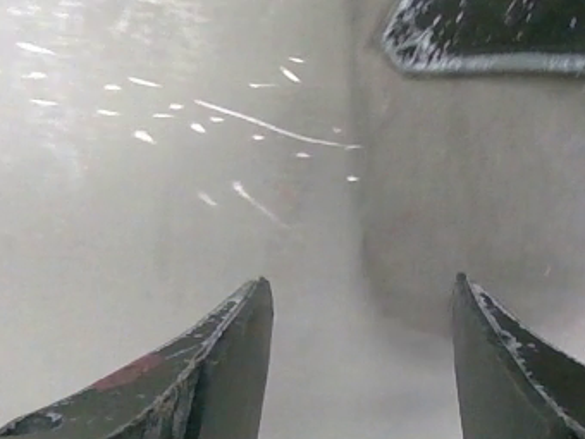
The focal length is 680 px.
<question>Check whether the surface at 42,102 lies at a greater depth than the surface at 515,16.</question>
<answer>Yes</answer>
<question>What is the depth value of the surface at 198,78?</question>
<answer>Roughly 178 millimetres</answer>
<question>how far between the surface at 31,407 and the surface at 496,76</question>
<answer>Roughly 157 millimetres</answer>
